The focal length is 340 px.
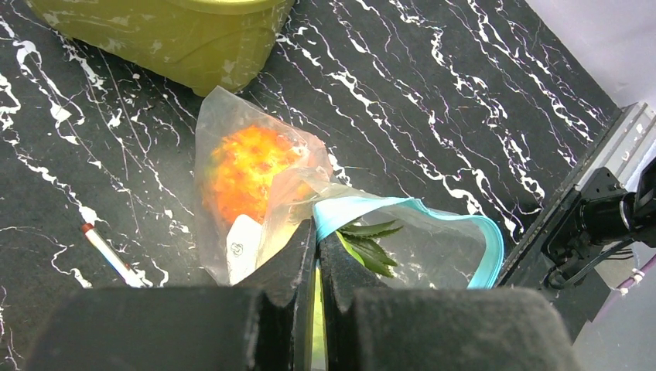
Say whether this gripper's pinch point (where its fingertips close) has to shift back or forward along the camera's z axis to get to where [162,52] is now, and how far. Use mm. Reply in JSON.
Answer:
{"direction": "forward", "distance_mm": 135}

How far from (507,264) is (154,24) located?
0.461 meters

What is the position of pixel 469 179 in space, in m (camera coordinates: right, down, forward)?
(0.197, -0.012, 0.444)

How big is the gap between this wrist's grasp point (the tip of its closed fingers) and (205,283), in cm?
21.7

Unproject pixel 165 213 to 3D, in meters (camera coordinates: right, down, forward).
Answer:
(-0.154, 0.025, 0.327)

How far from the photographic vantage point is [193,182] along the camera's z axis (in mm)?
341

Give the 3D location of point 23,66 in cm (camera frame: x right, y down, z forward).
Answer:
(-29.2, -11.9, 32.3)

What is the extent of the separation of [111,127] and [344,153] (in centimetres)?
24.8

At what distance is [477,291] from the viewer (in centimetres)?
3.4

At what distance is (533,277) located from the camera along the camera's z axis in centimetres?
43.4

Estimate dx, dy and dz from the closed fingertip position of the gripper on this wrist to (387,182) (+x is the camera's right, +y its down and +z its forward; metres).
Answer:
(0.082, -0.027, 0.258)

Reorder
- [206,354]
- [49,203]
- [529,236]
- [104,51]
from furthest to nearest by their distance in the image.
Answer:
[529,236] > [104,51] > [49,203] > [206,354]

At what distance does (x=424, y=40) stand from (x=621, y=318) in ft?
1.568

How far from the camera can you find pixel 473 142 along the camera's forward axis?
1.512 feet

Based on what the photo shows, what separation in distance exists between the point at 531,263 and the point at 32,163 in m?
0.574

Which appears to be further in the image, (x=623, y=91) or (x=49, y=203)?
(x=623, y=91)

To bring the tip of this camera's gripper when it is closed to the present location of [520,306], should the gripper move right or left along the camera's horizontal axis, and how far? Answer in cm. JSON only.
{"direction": "right", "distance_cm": 2.2}

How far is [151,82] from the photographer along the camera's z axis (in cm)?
35.6

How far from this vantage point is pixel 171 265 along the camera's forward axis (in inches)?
12.47

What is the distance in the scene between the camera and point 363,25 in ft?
1.503

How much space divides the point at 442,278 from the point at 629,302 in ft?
1.012

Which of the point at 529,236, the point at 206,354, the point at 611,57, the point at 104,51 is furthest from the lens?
the point at 611,57

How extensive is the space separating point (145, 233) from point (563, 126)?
60.4cm

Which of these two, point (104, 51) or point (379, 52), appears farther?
point (379, 52)

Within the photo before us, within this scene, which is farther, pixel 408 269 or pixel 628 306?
pixel 628 306

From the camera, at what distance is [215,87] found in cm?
33.6

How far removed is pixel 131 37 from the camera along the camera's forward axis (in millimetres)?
280
